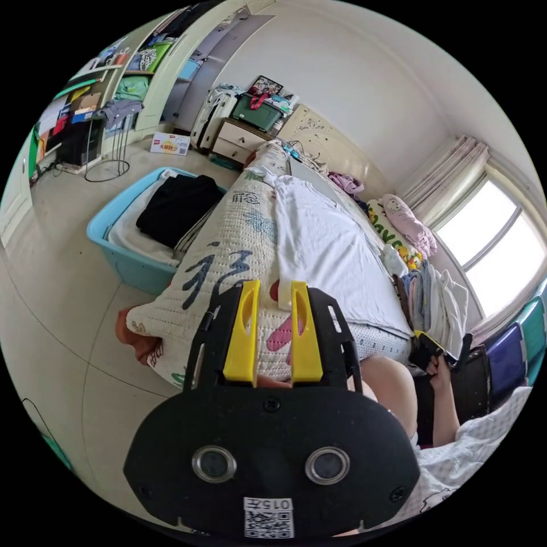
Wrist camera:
### From the camera's viewpoint, is the surface at (226, 282) closer in than the surface at (357, 270)?
yes

### From where this photo was taken, how far away is the surface at (269, 224) in millimetres? Roughly is fine. Leave out the unit.
295

### Say the depth of the surface at (266, 346). [millimetres] Roughly is fine. Leave out the unit.
166

### What depth does the camera see the surface at (220, 270) at in millimetres? Roughly is fine. Leave out the unit.
187

### Between the surface at (226, 282) and the surface at (266, 346), what's the distance in millimetres? Roughly is fine. Leave out the unit.
86

### Give me the range from the camera to the surface at (337, 350). [millimetres] Roughly is fine. Leave out the unit.
69

